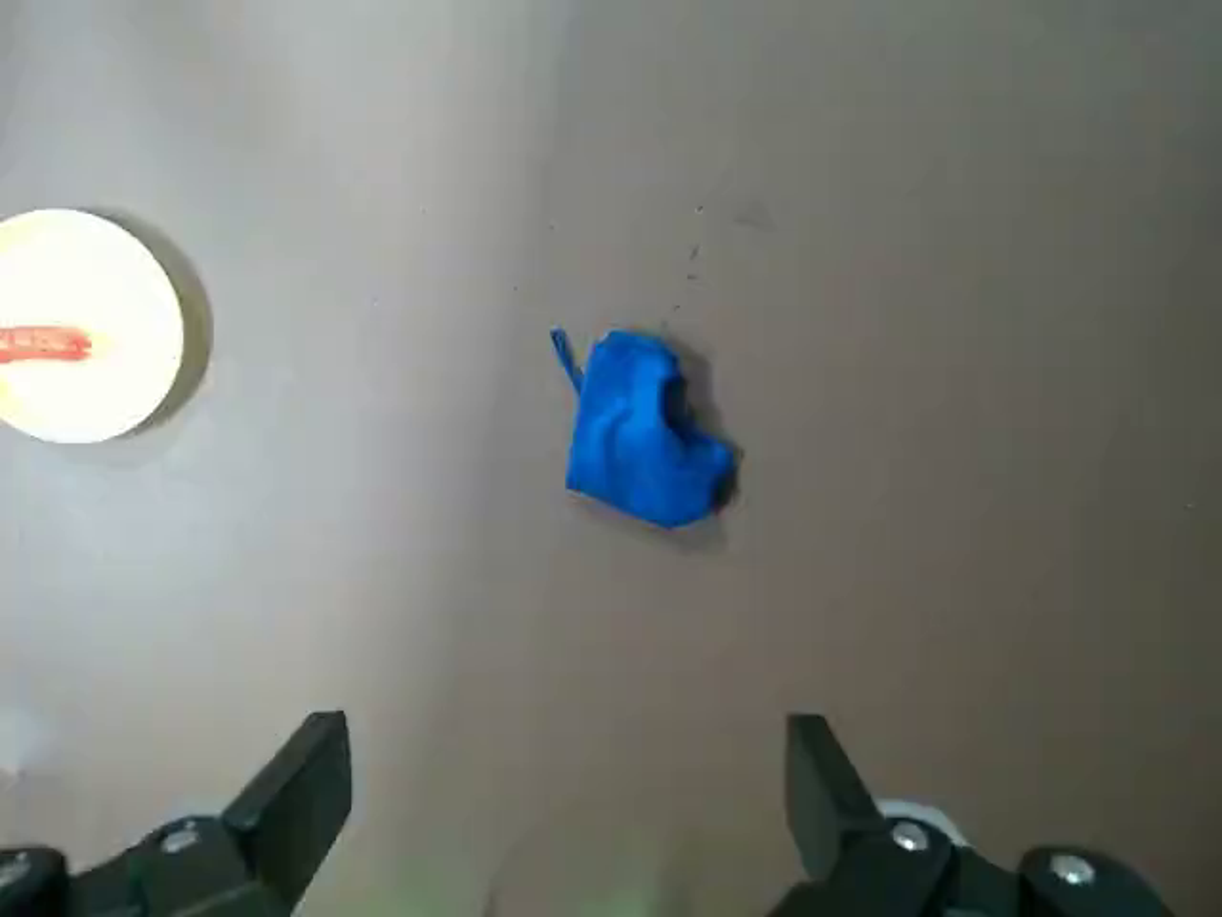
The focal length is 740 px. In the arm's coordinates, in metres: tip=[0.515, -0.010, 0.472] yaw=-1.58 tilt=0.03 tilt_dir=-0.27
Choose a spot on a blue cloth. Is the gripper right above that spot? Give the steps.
Blue cloth: at (642, 459)
Where the gripper would land: (601, 480)
Error right in the picture ≈ 0.033 m
Error up in the picture ≈ 0.017 m
Picture right, in the arm's axes = (cos(yaw), sin(yaw)) = (cos(-1.58), sin(-1.58)) = (-0.009, -1.000)
Picture up, in the arm's axes = (-sin(yaw), cos(yaw)) = (1.000, -0.009)
Move = error right × picture right + error up × picture up = 0.033 × (-0.009, -1.000) + 0.017 × (1.000, -0.009) = (0.017, -0.033) m
Goal = tip + move = (0.515, -0.010) + (0.017, -0.033) = (0.532, -0.043) m
Distance to move = √(0.017² + (-0.033)²) = 0.037 m
Lined up (within 0.02 m)? 0.037 ≥ 0.02, so no
